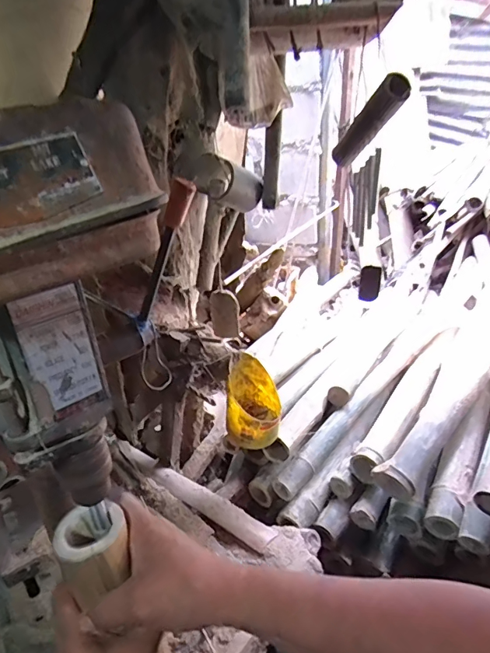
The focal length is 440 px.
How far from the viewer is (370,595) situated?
34.5 cm

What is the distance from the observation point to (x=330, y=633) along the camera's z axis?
1.097ft

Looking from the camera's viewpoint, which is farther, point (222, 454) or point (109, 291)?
point (222, 454)

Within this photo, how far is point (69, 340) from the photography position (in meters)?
0.287

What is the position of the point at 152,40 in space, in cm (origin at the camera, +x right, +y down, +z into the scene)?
(-13.7, -42.1, 65.0)

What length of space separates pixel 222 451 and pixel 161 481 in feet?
0.514

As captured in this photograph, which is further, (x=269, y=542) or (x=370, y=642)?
(x=269, y=542)

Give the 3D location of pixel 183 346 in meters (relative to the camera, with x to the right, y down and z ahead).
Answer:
(-0.100, 0.032, 0.712)

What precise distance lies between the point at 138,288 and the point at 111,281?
0.161ft

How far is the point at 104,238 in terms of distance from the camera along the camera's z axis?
0.248 m

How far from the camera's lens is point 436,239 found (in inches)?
75.69

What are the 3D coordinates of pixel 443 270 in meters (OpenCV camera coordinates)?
(0.858, -0.243, 1.910)

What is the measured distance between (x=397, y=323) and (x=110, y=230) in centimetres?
139.3

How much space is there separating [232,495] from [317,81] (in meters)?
1.695

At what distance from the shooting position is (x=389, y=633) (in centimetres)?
32.5

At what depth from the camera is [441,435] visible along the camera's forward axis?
80.8cm

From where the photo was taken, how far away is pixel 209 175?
2.751 feet

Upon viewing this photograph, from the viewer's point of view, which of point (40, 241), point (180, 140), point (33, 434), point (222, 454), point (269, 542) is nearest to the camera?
point (40, 241)

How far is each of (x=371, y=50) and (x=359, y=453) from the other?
2.408 meters

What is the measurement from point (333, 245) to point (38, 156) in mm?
2153

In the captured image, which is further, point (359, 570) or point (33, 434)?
point (359, 570)

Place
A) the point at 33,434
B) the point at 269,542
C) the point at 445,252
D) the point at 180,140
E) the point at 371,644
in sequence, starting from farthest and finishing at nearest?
the point at 445,252
the point at 180,140
the point at 269,542
the point at 371,644
the point at 33,434

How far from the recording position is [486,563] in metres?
0.712
